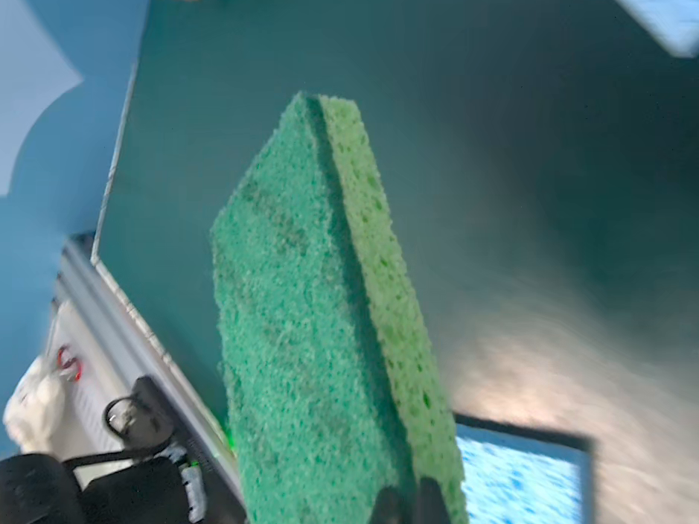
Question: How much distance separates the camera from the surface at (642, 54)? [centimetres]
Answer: Maybe 18.8 cm.

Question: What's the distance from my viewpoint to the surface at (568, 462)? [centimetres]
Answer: About 19.8 cm from the camera.

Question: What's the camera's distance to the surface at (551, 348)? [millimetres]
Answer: Somewhere near 217 mm.

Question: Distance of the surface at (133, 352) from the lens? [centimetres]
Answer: Approximately 47.5 cm.

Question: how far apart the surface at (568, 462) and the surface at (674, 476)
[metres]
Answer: They're about 0.039 m apart.

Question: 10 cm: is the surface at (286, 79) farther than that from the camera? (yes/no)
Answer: Yes.

